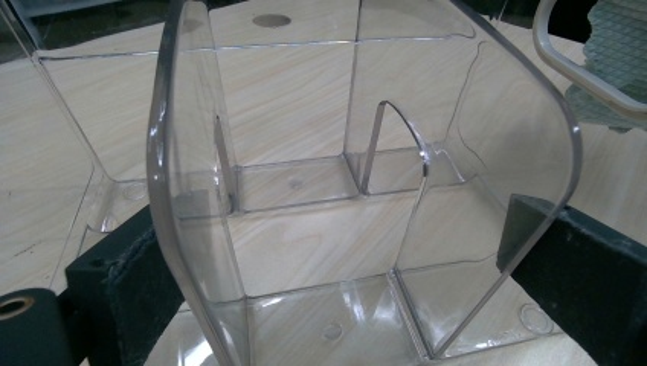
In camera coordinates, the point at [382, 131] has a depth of 0.270 m.
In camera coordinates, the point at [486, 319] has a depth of 0.164 m.
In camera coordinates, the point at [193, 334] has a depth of 0.151 m.
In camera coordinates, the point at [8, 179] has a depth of 0.219 m.
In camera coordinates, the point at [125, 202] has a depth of 0.209 m.
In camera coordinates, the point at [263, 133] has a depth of 0.263 m.
